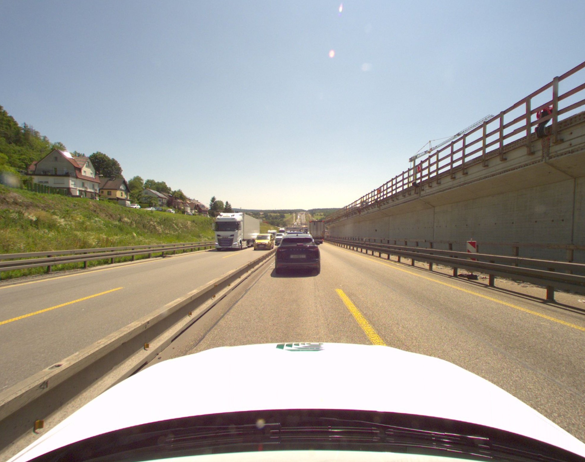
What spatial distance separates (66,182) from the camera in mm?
66389

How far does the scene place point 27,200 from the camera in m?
24.1

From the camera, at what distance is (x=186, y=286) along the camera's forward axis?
29.2 feet

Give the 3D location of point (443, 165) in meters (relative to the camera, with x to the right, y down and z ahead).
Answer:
(8.57, -3.68, 16.33)

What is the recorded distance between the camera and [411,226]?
2396 cm

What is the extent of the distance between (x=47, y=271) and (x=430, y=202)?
68.9 ft

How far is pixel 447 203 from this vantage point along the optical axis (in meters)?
18.1

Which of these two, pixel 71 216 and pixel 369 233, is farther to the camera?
pixel 369 233

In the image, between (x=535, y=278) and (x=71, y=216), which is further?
(x=71, y=216)

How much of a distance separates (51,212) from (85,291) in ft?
67.5

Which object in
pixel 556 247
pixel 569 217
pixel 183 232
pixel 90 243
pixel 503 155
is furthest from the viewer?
pixel 183 232

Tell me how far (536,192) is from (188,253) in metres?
23.3

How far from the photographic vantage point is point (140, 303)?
6.66 meters

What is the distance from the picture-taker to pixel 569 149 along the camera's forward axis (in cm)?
881

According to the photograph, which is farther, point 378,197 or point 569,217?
point 378,197

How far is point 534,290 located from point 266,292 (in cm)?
722

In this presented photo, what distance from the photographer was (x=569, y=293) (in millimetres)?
7210

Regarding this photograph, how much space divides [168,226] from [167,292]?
163 ft

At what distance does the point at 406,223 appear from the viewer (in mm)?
25028

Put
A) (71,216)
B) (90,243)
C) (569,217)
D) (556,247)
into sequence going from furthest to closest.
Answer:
(71,216) > (90,243) > (569,217) > (556,247)

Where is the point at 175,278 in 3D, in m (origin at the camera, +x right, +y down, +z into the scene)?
(-4.20, 1.70, 10.45)

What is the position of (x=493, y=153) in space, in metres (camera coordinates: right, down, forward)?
(8.62, -3.27, 12.32)

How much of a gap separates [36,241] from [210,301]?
14.8m
